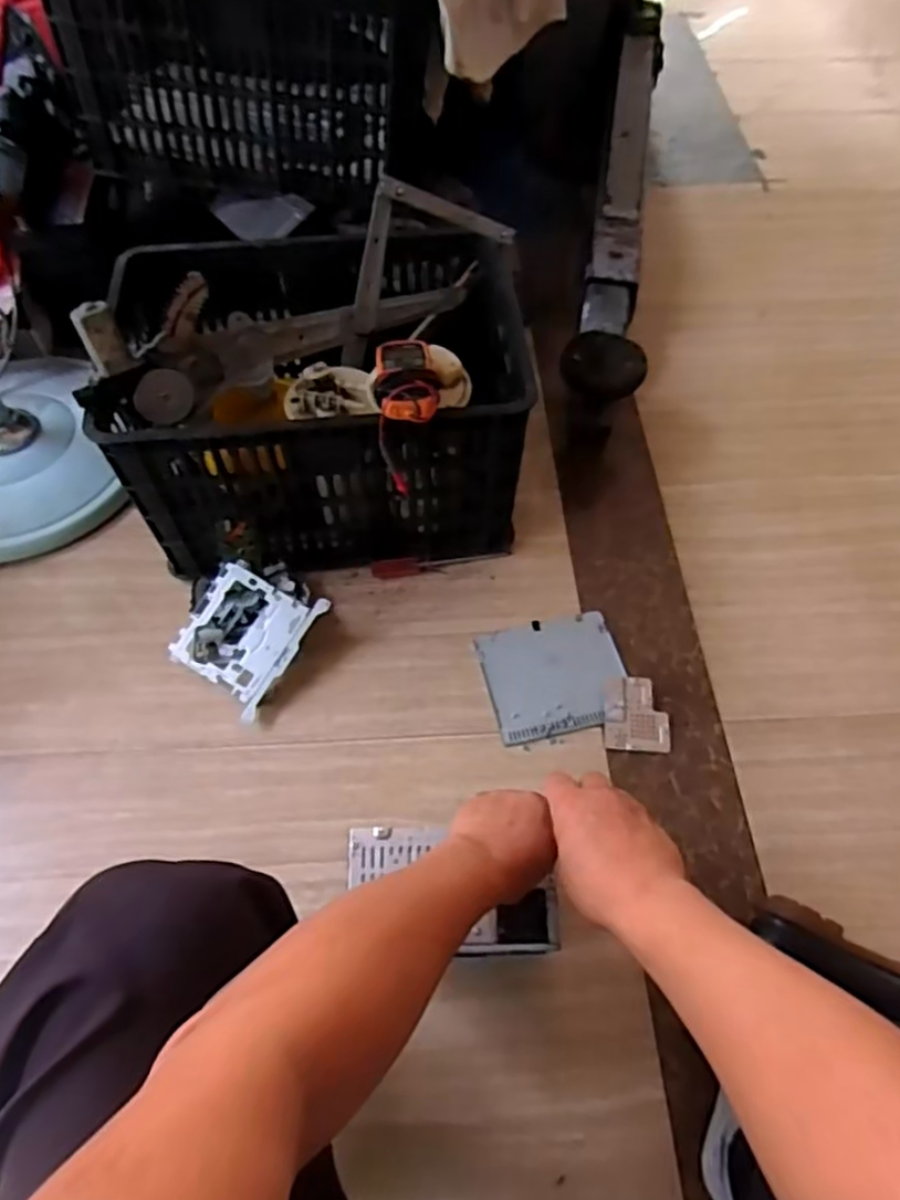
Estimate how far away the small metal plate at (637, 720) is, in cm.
91.4
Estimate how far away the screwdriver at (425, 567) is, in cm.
104.2
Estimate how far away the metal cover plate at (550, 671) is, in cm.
95.2
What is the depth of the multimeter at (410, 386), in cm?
81.0
